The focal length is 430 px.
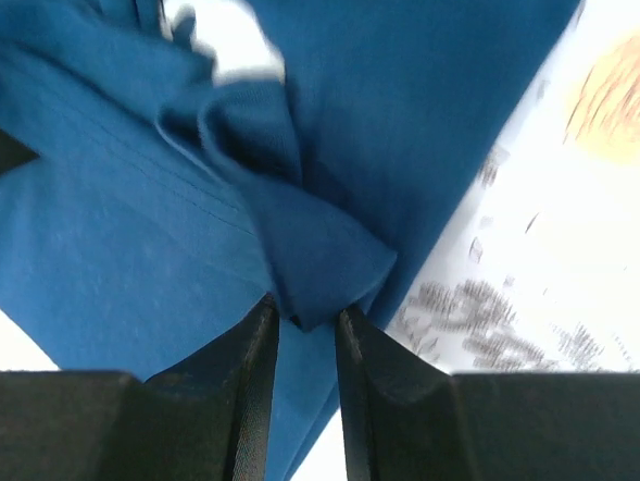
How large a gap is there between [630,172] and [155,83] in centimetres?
15.3

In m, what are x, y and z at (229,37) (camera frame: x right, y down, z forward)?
(-0.032, -0.072, 0.150)

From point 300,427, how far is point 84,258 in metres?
0.128

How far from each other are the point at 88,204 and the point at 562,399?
0.672 feet

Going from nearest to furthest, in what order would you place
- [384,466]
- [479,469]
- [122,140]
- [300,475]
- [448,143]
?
[479,469] → [384,466] → [448,143] → [122,140] → [300,475]

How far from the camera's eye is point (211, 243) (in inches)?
6.42

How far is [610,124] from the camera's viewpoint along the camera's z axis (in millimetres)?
109

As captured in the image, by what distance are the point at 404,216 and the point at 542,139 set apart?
0.141 ft

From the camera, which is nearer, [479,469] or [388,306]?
[479,469]

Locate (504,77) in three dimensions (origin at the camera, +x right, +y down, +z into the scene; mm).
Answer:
(49, -43, 114)

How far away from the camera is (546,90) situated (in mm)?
113

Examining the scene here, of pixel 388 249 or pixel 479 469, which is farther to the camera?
pixel 388 249

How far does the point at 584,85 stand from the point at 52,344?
258 millimetres

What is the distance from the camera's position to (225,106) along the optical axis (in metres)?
0.142

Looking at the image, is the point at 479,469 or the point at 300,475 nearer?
the point at 479,469

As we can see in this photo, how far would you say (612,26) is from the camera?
0.104m

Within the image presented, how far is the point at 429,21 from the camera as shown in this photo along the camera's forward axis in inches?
4.58

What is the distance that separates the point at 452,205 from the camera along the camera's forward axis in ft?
0.424

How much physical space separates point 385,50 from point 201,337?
0.129 metres

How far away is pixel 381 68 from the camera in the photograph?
124mm

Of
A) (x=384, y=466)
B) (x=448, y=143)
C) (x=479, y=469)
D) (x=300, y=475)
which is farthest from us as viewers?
(x=300, y=475)

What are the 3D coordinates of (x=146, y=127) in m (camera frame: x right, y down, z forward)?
(-0.068, -0.044, 0.164)

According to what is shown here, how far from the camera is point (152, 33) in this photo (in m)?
0.156
